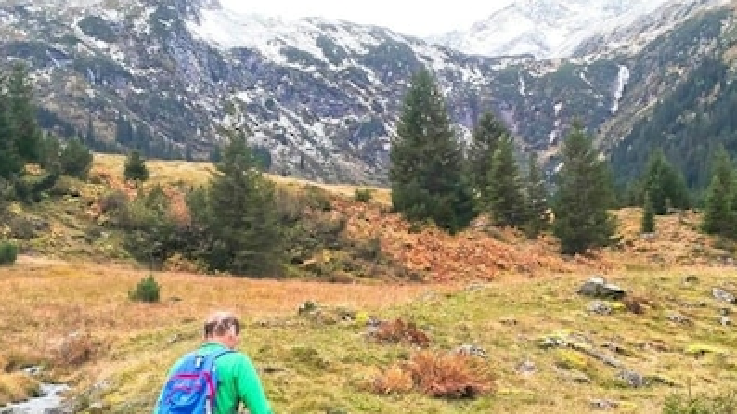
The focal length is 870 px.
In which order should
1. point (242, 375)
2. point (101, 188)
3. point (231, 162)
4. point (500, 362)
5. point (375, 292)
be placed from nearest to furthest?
point (242, 375)
point (500, 362)
point (375, 292)
point (231, 162)
point (101, 188)

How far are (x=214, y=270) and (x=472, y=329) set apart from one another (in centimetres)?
2502

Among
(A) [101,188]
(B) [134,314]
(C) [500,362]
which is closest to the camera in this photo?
(C) [500,362]

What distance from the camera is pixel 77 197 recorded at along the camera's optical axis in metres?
57.3

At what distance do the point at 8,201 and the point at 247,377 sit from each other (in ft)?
160

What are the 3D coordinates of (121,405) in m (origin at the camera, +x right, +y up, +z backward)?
(-4.64, -3.77, -16.57)

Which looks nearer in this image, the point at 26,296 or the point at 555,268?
the point at 26,296

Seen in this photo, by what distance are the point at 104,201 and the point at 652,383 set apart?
42.0 meters

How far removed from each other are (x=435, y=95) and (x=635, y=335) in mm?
38641

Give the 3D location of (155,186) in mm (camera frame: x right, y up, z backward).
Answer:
(-13770, 1244, -57730)

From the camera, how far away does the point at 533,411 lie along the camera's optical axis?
17.9 m

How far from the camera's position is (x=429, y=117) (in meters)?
60.4

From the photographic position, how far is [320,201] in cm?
5844

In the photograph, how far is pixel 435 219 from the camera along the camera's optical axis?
57.3 m

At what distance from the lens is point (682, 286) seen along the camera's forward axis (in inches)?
1224

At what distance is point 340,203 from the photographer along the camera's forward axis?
2394 inches

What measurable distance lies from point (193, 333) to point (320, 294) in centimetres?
1126

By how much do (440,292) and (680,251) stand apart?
30.5m

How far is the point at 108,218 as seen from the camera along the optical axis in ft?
178

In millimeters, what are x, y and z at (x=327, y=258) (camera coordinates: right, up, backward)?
(-2247, -2972, -49197)

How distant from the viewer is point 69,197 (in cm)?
5709

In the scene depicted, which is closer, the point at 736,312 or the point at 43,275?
the point at 736,312
